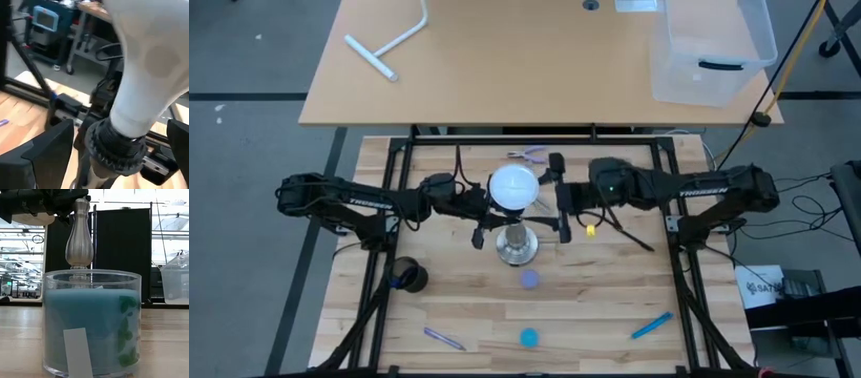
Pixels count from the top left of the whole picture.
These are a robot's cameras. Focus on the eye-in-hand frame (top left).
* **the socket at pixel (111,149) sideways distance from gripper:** 5 mm left
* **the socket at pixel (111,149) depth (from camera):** 131 mm
